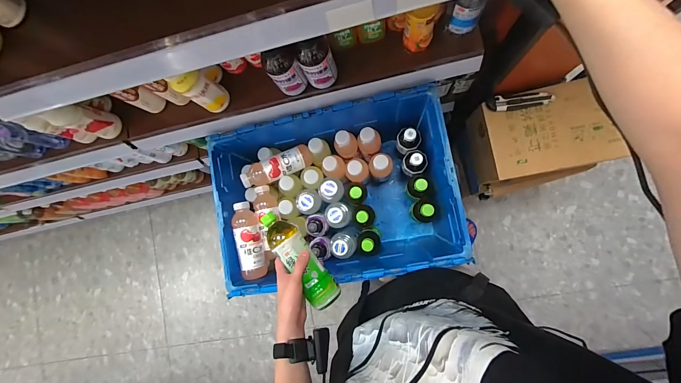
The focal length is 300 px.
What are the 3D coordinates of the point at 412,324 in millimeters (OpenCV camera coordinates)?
(87, 161, 367)

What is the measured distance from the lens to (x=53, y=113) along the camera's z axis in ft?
2.11

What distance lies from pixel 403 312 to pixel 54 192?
1539 mm

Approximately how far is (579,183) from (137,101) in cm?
159.8

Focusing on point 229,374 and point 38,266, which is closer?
point 229,374

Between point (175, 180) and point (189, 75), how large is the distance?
0.87m

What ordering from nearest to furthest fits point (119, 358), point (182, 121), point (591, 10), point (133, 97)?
point (591, 10), point (133, 97), point (182, 121), point (119, 358)

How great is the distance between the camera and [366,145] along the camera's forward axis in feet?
2.78

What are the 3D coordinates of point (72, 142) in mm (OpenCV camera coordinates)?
(-729, -133, 819)

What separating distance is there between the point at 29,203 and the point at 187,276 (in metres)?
0.73

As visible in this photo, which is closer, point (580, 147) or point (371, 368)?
point (371, 368)

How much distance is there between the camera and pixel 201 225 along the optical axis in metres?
1.60

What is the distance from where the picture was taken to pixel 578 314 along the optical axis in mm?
1244

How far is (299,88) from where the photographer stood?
697 millimetres

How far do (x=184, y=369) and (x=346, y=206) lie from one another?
55.66 inches

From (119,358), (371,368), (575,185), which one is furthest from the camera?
(119,358)

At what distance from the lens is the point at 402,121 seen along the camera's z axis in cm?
81.8

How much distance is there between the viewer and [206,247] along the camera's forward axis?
5.211ft

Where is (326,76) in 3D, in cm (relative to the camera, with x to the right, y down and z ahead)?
(-3.1, -24.8, 64.9)

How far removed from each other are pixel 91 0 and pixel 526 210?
1493 millimetres

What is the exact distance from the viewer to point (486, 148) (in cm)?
81.6

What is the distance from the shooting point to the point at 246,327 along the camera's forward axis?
4.995 feet

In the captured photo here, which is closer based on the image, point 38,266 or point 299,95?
point 299,95
